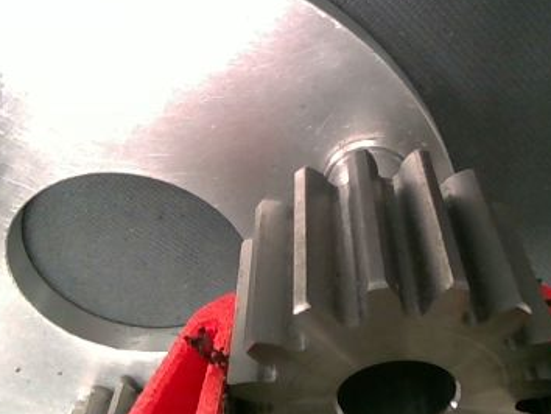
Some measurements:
Operator: Which one is closer up, the round steel plate at 186,75 or the point at 175,235?
Robot: round steel plate at 186,75
Operator: Which one is closer up, the point at 133,165 or the point at 487,375?
Robot: point at 487,375
Operator: Which one is closer up, the point at 481,117 or the point at 408,215?
Robot: point at 408,215
Operator: What's the distance from my viewpoint to the point at 327,217 (centimetres)? Digits only.
Robot: 8.2
